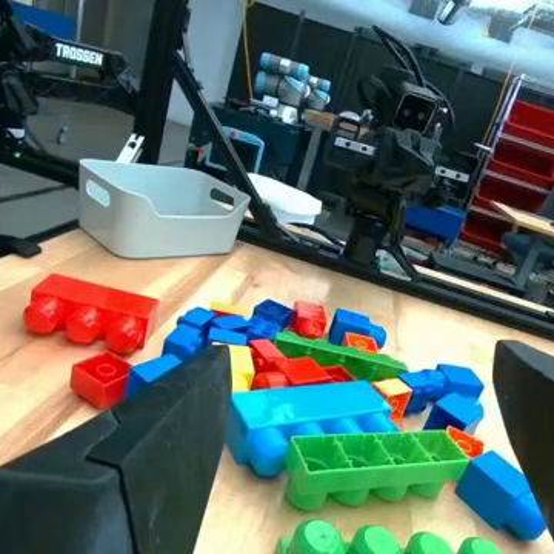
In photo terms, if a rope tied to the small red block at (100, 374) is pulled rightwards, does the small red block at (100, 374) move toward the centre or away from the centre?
Toward the centre

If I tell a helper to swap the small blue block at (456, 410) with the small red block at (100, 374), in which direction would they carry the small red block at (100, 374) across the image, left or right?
Right

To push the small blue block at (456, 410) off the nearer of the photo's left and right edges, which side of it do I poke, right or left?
Left

